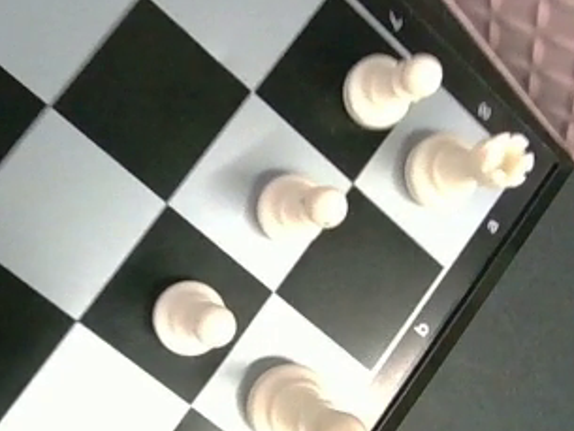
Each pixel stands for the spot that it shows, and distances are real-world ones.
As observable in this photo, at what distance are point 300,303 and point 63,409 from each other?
0.190 feet

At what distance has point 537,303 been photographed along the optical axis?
21.4 centimetres

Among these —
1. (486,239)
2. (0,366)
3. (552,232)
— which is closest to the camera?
(0,366)

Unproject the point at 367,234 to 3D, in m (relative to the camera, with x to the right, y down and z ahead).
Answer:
(0.018, 0.005, 0.176)

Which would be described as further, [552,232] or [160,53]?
[552,232]

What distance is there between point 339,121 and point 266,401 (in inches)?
2.59

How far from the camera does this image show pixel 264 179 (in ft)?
0.546

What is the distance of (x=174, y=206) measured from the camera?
0.518 ft

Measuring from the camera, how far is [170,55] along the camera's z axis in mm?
159

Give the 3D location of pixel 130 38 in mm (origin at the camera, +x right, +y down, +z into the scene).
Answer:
(-33, -37, 156)

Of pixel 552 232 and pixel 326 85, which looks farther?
pixel 552 232

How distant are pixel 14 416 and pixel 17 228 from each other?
3.9cm

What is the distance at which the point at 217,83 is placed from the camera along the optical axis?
16.3 centimetres

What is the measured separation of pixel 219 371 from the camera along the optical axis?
16.0cm

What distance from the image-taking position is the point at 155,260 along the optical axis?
0.156 metres

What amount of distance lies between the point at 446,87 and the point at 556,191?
0.132 feet

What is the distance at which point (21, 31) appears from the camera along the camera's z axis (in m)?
0.147

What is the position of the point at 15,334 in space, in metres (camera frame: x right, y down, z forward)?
(-0.055, 0.024, 0.143)

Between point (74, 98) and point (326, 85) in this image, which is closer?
point (74, 98)

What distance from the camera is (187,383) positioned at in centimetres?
15.7

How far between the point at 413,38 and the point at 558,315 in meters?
0.091

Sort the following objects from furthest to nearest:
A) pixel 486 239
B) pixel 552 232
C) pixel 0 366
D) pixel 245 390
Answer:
pixel 552 232 → pixel 486 239 → pixel 245 390 → pixel 0 366

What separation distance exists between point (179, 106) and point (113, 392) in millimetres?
63
